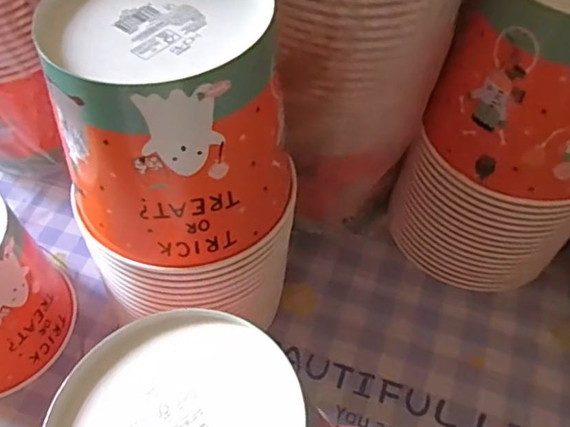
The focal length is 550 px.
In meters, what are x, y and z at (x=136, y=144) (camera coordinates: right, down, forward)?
(-0.079, -0.036, 0.289)

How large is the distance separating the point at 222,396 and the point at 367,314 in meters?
0.281

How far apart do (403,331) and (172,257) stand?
0.835 feet

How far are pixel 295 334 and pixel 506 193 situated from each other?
20.9cm

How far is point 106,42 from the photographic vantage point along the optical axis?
11.86 inches

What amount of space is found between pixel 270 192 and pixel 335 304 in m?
0.203

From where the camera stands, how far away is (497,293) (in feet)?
1.793

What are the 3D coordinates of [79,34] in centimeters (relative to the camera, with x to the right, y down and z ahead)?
(-11.4, -9.8, 30.5)

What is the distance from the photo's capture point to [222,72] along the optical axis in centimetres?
27.8

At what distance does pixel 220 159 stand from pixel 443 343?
1.000 ft

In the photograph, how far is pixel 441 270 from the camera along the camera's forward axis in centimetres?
54.6

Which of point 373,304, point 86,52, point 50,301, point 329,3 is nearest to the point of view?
point 86,52

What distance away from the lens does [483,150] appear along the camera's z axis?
0.440m

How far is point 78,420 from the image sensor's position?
26.1 cm

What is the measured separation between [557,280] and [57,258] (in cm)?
49.1

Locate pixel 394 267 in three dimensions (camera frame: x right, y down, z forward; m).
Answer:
(0.107, 0.056, 0.559)

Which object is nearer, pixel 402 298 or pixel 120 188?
pixel 120 188

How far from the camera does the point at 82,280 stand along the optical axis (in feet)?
1.704

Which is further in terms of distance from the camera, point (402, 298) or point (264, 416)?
point (402, 298)

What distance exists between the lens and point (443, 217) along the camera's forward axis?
0.516 metres

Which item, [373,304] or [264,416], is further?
[373,304]

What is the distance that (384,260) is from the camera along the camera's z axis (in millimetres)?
563

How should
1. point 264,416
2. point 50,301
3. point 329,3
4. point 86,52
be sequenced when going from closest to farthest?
point 264,416 < point 86,52 < point 329,3 < point 50,301
